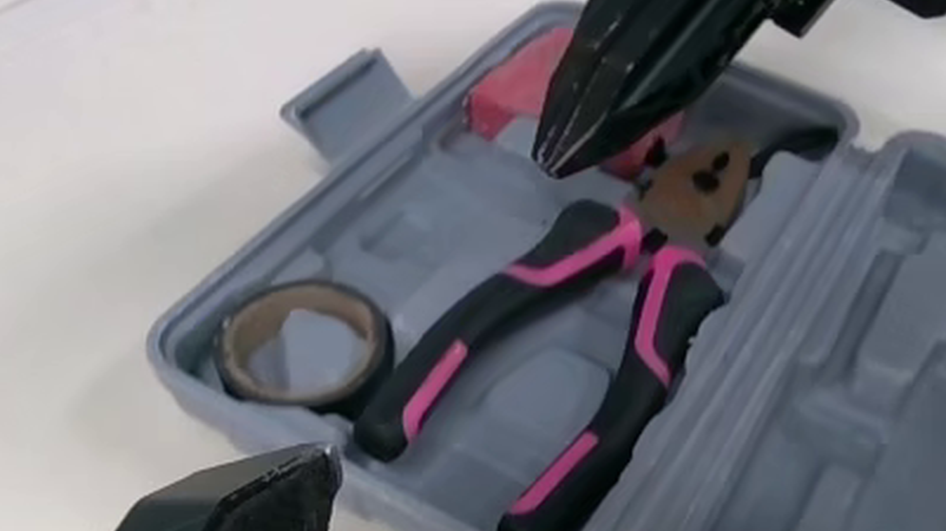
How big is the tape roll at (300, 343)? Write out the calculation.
True size ≈ 4.4 cm
Edge pixels: (220, 329), (392, 359)
Size in pixels = √((392 - 220)² + (359 - 329)²) = 175 px
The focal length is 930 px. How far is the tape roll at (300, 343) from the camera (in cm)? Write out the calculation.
Depth = focal length · true size / size in pixels = 930 · 4.4 / 175 = 23.4 cm
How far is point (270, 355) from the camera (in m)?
0.236
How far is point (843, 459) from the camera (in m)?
0.225
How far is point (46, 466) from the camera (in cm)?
21.8
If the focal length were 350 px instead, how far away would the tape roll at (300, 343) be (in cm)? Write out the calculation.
Depth = focal length · true size / size in pixels = 350 · 4.4 / 175 = 8.8 cm
